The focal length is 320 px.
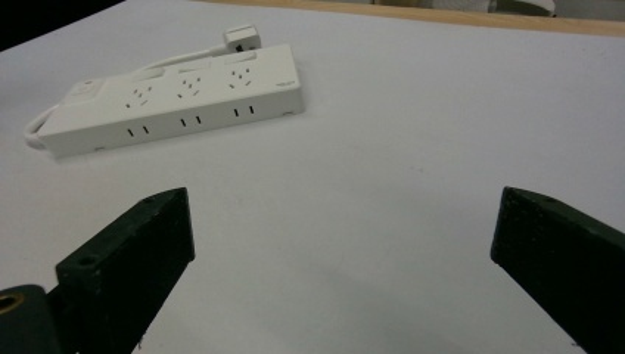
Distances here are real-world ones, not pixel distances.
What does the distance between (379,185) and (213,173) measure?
0.117m

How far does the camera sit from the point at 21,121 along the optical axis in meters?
0.321

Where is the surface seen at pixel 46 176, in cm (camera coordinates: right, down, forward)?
(-21.1, 0.0, 25.3)

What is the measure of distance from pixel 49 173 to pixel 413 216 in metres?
0.280

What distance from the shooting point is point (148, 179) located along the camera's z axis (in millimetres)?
234

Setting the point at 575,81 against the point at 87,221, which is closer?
the point at 87,221

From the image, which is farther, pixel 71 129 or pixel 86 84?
pixel 86 84

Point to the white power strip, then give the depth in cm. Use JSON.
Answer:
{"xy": [174, 101], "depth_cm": 25.9}

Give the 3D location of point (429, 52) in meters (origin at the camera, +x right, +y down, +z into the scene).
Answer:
(0.116, -0.123, 0.315)

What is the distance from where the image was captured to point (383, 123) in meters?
0.244

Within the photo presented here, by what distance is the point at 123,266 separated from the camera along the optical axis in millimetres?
63

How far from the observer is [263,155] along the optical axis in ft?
0.773

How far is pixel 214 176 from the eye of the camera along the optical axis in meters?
0.227

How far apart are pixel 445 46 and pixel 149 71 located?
0.954 feet

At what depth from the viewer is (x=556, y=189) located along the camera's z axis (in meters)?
0.182

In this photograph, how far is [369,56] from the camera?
1.062 ft

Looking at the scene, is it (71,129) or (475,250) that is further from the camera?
(71,129)

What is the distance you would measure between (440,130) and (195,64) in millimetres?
228
